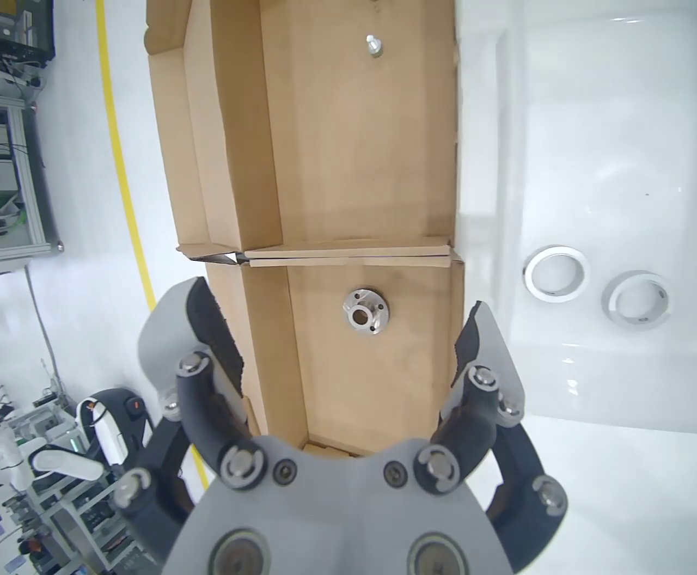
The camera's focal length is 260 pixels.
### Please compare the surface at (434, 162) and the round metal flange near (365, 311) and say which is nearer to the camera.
The surface at (434, 162)

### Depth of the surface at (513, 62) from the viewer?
0.200 metres

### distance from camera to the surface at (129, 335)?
1.951 metres

